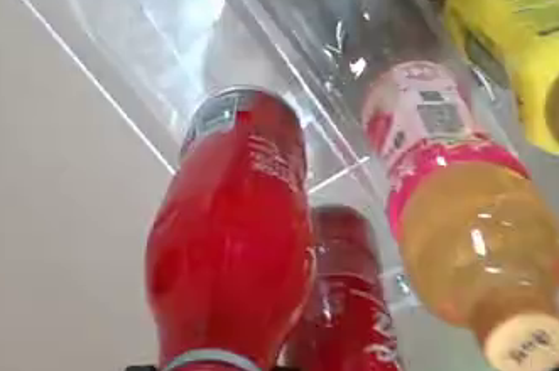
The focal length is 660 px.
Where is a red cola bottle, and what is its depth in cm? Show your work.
Position in the image: (232, 233)
Edges: (148, 299), (302, 302)
Size in the image = √((302 − 148)² + (302 − 299)²) = 154 px
Actual size ≈ 4.2 cm
Depth = focal length × actual size / size in the image = 660 × 4.2 / 154 = 18.0 cm
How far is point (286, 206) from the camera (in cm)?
19.7
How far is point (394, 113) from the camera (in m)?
0.35
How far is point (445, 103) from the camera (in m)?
0.34
